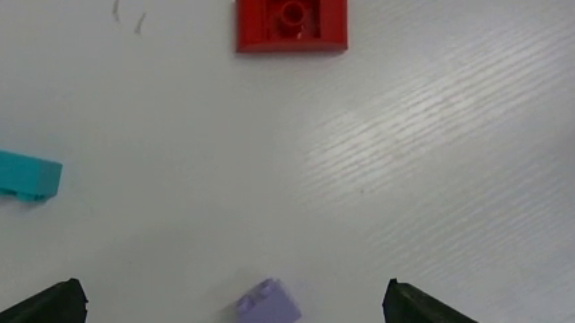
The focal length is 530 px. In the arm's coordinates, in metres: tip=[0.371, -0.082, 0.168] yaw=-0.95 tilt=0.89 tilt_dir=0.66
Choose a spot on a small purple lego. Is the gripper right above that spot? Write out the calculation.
Small purple lego: pixel (267, 310)
Spot straight below the gripper: (257, 265)
Offset right in the picture ≈ 0.006 m
Offset up in the picture ≈ -0.022 m
Picture right, in the arm's axes = (cos(yaw), sin(yaw)) = (cos(-0.95), sin(-0.95)) = (0.582, -0.813)
Picture up, in the arm's axes = (-sin(yaw), cos(yaw)) = (0.813, 0.582)
Move = offset right · picture right + offset up · picture up = 0.006 · (0.582, -0.813) + (-0.022) · (0.813, 0.582) = (-0.014, -0.018) m
New position = tip + move = (0.371, -0.082) + (-0.014, -0.018) = (0.357, -0.100) m
Distance to move = √((-0.014)² + (-0.018)²) = 0.023 m
Lined up (within 0.02 m)? 0.023 ≥ 0.02, so no
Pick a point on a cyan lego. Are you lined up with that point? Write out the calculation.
Cyan lego: pixel (28, 178)
Spot straight below the gripper: (257, 265)
Offset right in the picture ≈ -0.120 m
Offset up in the picture ≈ 0.049 m
Picture right, in the arm's axes = (cos(yaw), sin(yaw)) = (cos(-0.95), sin(-0.95)) = (0.582, -0.813)
Picture up, in the arm's axes = (-sin(yaw), cos(yaw)) = (0.813, 0.582)
Move = offset right · picture right + offset up · picture up = -0.120 · (0.582, -0.813) + 0.049 · (0.813, 0.582) = (-0.030, 0.126) m
New position = tip + move = (0.371, -0.082) + (-0.030, 0.126) = (0.341, 0.044) m
Distance to move = √((-0.030)² + 0.126²) = 0.130 m
Lined up (within 0.02 m)? 0.130 ≥ 0.02, so no
